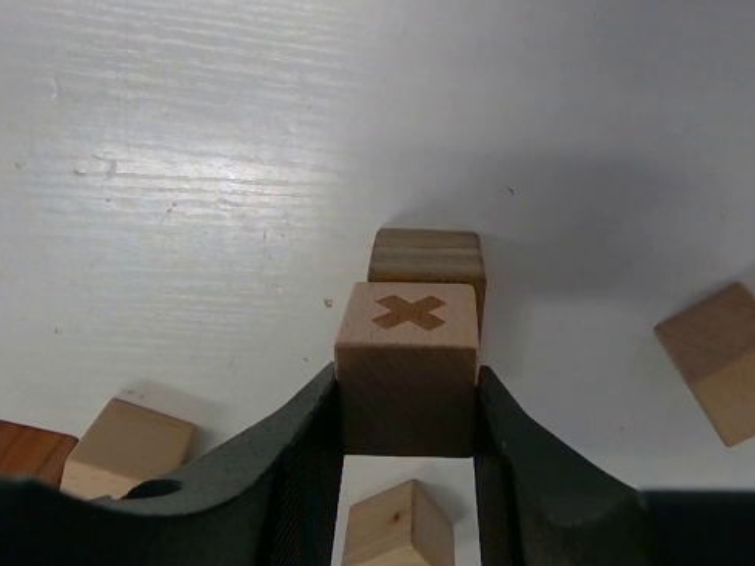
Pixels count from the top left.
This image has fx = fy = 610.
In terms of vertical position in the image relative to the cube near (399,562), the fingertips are further up.
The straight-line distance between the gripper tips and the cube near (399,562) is 8.7 cm.
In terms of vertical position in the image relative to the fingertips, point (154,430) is further down.
